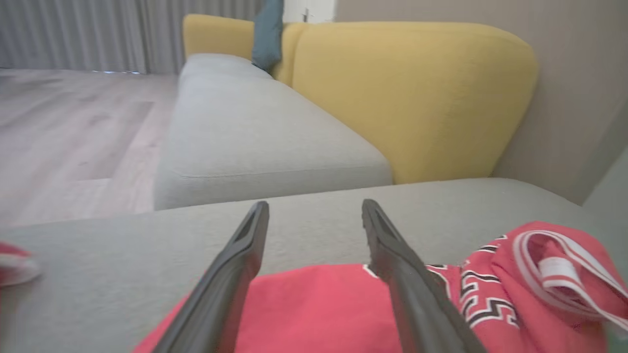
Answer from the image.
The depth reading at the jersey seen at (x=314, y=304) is 0.179 m.
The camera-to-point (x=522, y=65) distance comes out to 0.538 m.
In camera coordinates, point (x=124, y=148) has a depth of 1.189 m.
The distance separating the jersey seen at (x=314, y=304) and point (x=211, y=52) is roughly 2.717 m.
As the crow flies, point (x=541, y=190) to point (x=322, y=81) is 0.882 m.
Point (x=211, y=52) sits 2.284 m from the camera.
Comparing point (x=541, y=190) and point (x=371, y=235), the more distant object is point (x=541, y=190).
